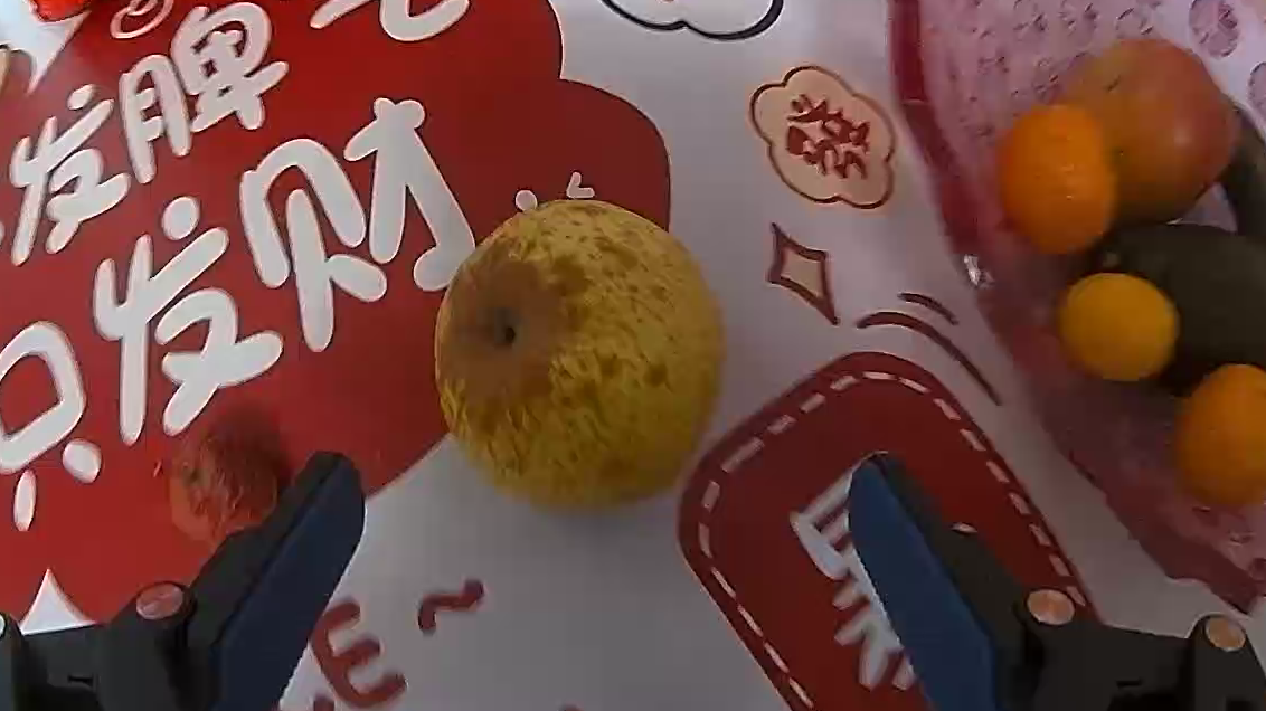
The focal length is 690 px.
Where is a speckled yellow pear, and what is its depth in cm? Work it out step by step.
Location: (579, 330)
Edges: (578, 200), (578, 508)
Span in the image = 508 - 200 = 308 px
True span: about 6.6 cm
Distance from the camera = focal length * true span / span in the image = 690 * 6.6 / 308 = 14.8 cm
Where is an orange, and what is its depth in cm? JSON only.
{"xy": [1058, 189], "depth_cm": 16.0}
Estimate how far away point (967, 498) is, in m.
0.176
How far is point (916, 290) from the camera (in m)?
0.199
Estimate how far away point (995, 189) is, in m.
0.180
